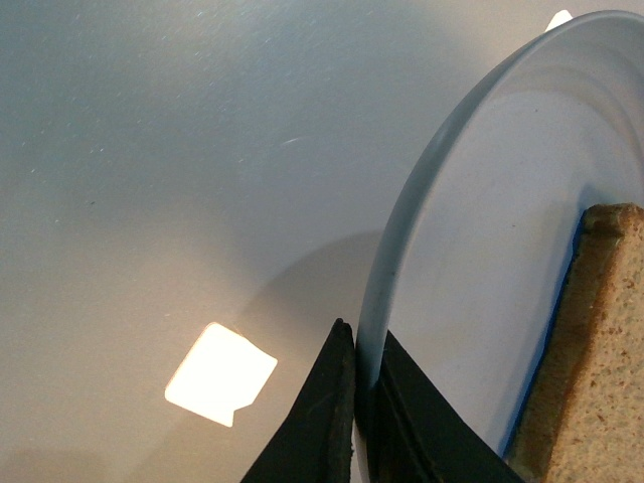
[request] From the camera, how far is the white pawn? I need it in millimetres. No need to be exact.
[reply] no white pawn in this image
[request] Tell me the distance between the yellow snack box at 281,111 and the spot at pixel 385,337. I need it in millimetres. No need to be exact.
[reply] no yellow snack box visible
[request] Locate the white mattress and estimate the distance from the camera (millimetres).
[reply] not visible
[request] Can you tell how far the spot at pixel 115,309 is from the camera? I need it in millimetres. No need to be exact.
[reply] ~170 mm
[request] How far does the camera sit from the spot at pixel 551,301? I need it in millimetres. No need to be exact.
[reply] ~151 mm
